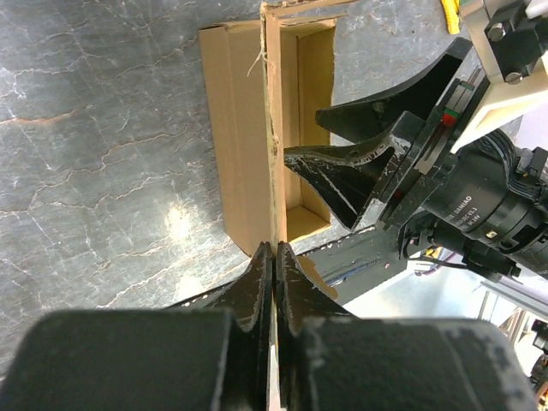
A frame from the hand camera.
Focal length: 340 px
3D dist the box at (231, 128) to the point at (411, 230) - 14.6 in
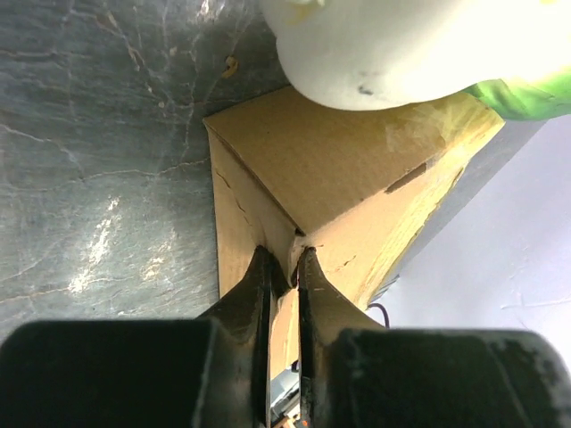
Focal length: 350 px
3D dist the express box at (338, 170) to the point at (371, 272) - 4.3 in
